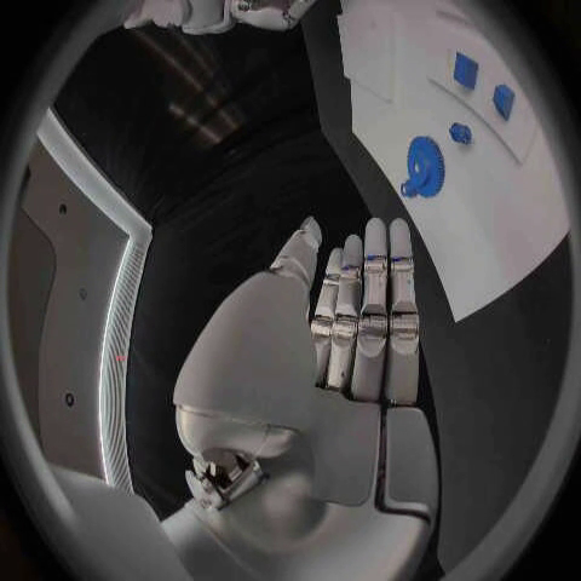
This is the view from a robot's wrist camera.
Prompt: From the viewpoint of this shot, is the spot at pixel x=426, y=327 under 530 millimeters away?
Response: Yep

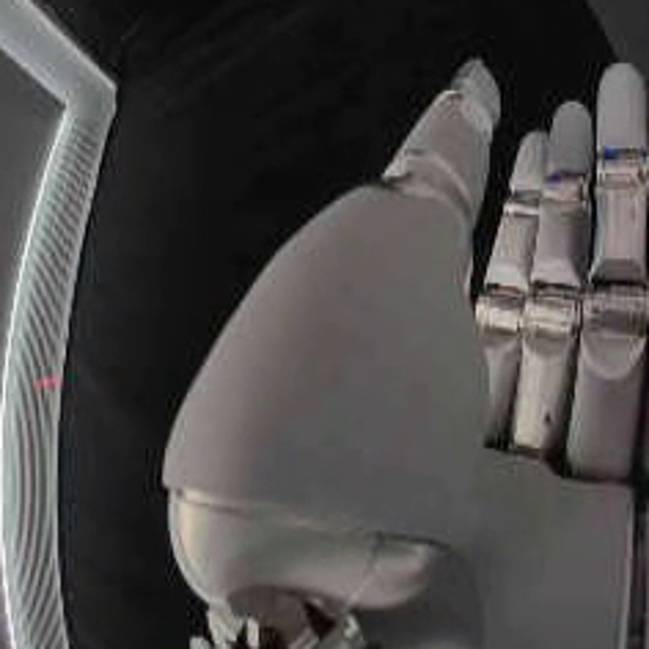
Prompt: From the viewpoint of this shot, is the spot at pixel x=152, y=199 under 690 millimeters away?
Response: Nope

